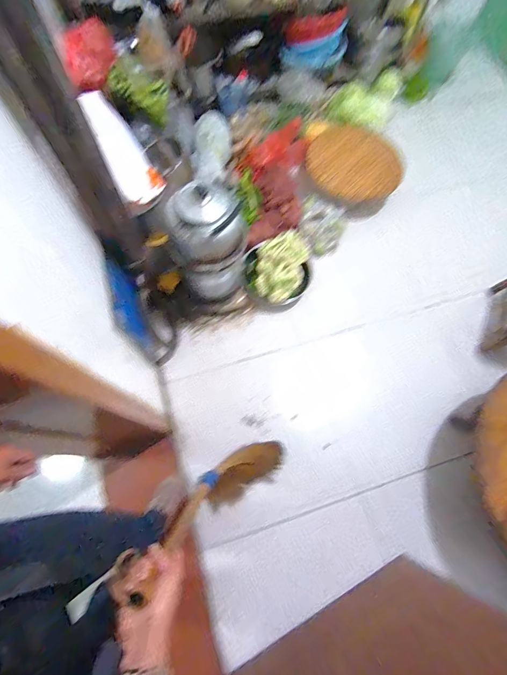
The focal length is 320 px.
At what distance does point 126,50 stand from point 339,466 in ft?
6.339

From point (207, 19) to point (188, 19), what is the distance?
3.63 inches

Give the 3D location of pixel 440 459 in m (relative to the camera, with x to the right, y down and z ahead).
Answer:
(0.711, 0.464, 1.213)

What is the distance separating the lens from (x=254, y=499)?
1.188 metres

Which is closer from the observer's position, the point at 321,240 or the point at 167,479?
the point at 167,479

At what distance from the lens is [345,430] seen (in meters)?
1.262

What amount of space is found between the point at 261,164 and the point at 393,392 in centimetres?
135.8

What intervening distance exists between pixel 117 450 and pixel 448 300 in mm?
1592

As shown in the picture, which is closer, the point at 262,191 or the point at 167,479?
the point at 167,479

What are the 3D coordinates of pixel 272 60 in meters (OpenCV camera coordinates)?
(0.108, -1.572, 1.810)

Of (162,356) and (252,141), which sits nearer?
(162,356)

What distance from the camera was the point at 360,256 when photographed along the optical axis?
158.0cm

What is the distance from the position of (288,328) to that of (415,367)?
589mm

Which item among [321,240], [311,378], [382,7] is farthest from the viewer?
[382,7]

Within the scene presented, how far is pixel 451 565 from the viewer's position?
0.988 meters

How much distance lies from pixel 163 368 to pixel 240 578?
0.816 m

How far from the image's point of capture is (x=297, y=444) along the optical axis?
48.94 inches

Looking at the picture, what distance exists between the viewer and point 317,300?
4.875ft

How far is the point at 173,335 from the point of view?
141.3cm

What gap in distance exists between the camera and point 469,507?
105.3cm

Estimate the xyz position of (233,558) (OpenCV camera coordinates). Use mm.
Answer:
(-70, 770, 1109)

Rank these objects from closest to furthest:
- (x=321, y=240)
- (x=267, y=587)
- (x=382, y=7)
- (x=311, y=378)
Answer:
(x=267, y=587), (x=311, y=378), (x=321, y=240), (x=382, y=7)

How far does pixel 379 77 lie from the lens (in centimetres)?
180.1
